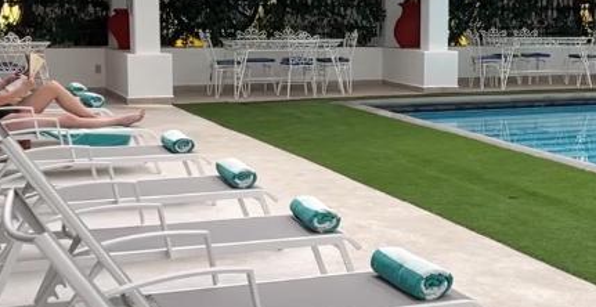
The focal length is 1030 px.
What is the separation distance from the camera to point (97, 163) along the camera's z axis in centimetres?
690

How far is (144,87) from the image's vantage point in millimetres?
14415

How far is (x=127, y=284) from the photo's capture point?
334cm

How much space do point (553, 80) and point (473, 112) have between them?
12.2ft

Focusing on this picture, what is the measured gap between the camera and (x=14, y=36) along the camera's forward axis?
14537mm

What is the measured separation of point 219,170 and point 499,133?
21.8 feet

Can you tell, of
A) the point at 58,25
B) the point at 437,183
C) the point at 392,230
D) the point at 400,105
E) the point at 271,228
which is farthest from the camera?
the point at 58,25

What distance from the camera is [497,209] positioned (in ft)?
22.1

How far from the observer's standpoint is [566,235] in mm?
5951

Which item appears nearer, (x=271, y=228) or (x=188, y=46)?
(x=271, y=228)

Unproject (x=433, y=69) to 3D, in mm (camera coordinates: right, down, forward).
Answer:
(2076, -1282, 15747)

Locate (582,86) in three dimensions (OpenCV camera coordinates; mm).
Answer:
(4582, -1067, 16209)

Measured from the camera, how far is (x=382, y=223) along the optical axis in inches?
247

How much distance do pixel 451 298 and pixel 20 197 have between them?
1537 mm

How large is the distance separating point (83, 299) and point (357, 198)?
183 inches

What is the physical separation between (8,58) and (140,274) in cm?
1026

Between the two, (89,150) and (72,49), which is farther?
(72,49)

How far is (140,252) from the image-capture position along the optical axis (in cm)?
456

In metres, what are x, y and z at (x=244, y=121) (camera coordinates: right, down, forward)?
(-0.60, -0.37, 11.96)

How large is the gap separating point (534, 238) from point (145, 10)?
372 inches

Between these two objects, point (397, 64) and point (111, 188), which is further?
point (397, 64)

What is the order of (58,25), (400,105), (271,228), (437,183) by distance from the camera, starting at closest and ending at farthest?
(271,228)
(437,183)
(400,105)
(58,25)

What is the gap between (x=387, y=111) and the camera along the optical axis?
13.1 meters
